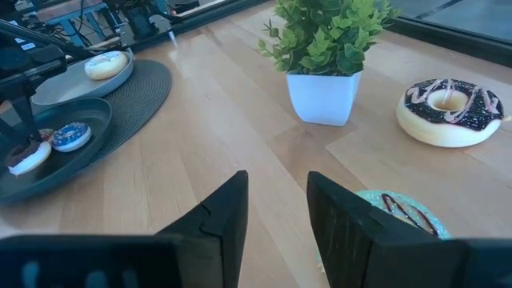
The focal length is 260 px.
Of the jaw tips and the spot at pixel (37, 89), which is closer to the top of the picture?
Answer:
The spot at pixel (37, 89)
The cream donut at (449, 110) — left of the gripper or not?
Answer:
No
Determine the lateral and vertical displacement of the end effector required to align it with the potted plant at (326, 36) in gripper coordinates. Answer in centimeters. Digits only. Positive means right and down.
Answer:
4.7, -6.3
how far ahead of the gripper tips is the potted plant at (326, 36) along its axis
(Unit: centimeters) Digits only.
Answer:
13.5
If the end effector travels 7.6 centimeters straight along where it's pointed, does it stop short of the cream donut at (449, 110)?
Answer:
Yes
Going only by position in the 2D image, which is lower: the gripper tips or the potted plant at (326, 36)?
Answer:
The gripper tips
